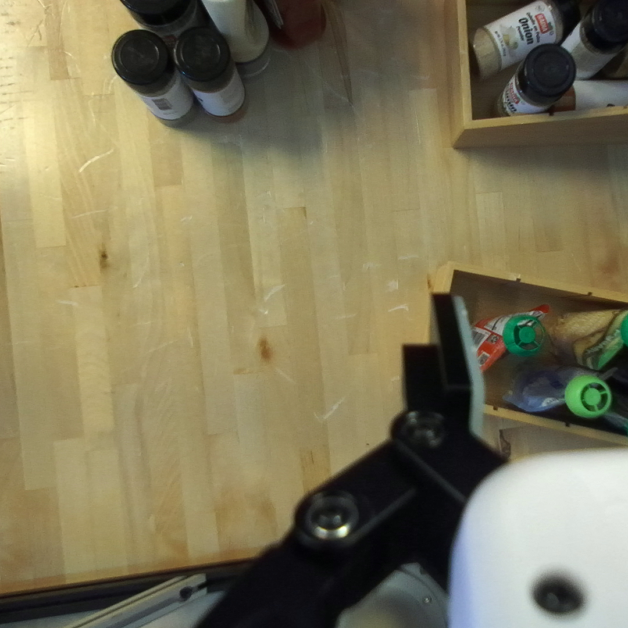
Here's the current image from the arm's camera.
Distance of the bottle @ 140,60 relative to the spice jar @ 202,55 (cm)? 4.8
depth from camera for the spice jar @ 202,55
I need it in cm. 48.1
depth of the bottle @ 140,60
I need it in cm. 47.9
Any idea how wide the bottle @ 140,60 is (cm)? 3.8
